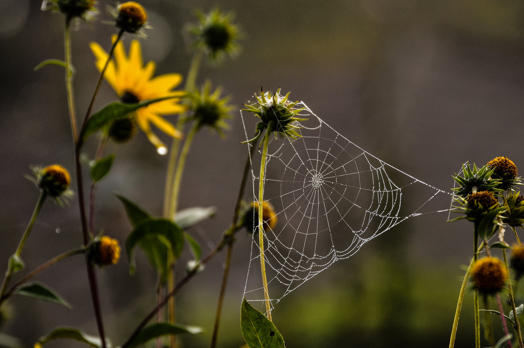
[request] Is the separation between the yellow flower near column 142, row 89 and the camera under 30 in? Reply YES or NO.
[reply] YES
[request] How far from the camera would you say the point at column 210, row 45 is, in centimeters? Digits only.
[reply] 34.1
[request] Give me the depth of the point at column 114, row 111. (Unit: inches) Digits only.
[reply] 8.7
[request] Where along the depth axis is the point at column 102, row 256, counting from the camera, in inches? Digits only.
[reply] 9.3
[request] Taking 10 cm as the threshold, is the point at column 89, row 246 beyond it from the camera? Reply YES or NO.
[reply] YES
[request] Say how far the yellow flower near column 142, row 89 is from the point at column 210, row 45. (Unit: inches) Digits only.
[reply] 2.6
